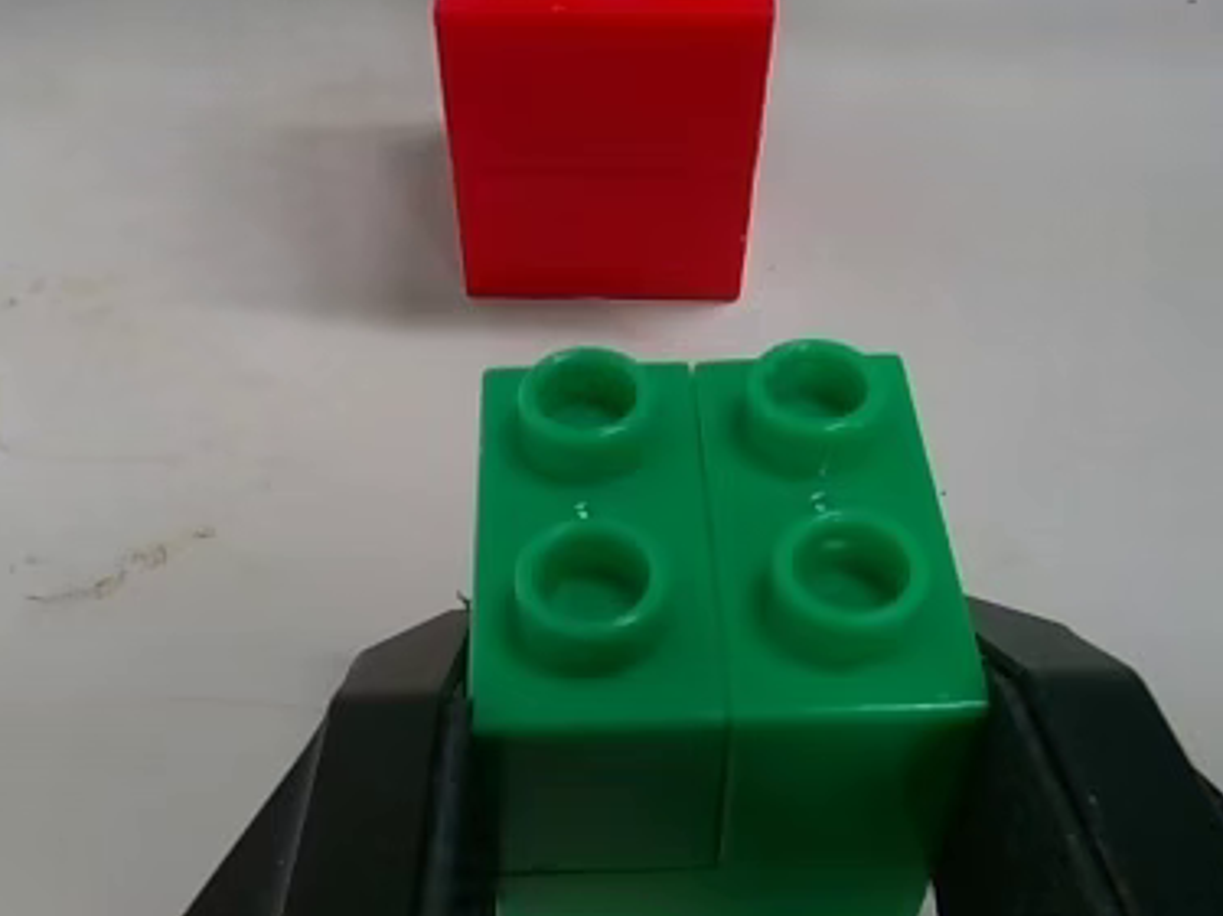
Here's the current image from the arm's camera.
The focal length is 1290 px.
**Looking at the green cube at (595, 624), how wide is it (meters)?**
Roughly 0.015 meters.

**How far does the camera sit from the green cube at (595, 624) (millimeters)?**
Around 79 millimeters.

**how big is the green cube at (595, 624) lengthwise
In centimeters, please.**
It's about 3.7 centimeters long.

